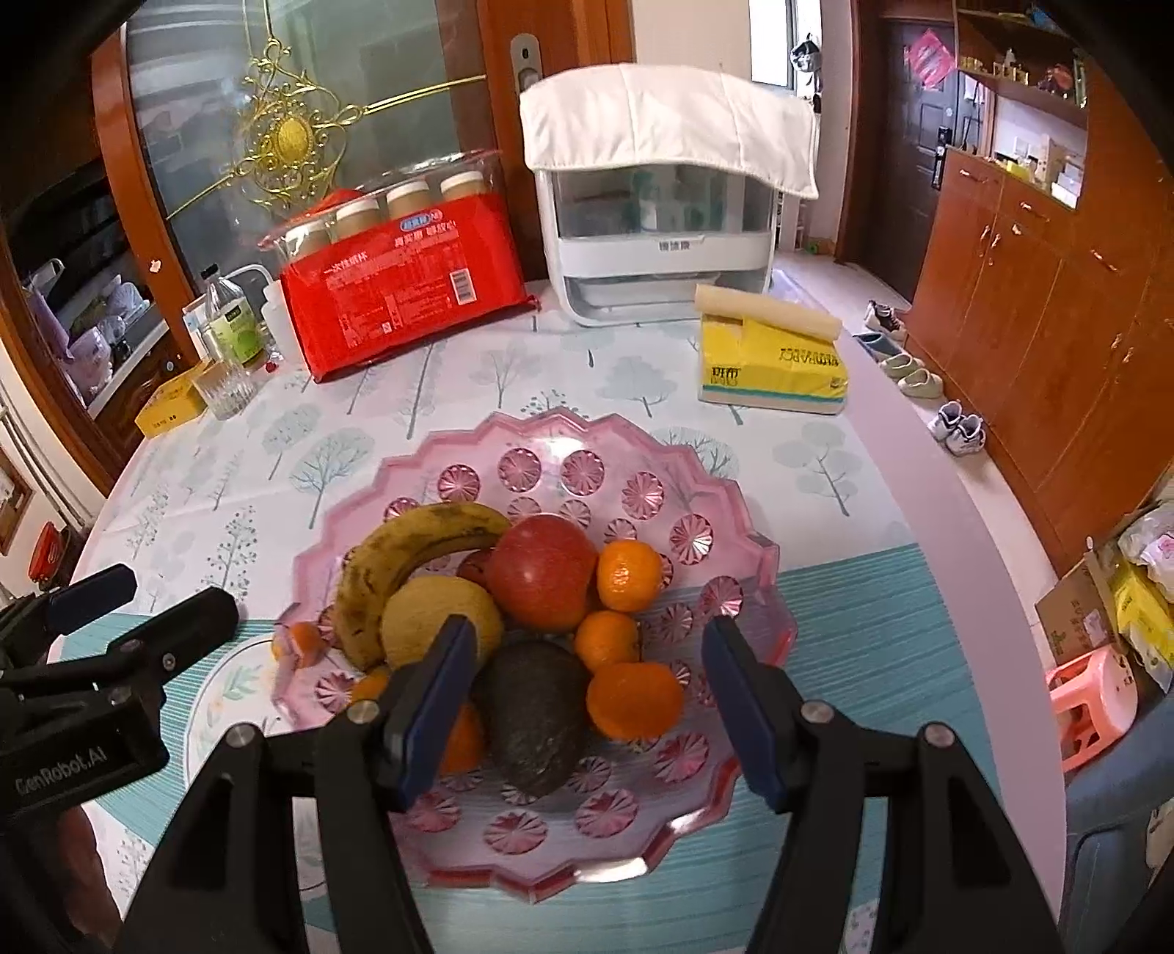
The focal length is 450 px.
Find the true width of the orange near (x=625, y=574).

about 3.4 cm

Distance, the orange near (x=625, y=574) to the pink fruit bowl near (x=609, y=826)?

about 12.7 cm

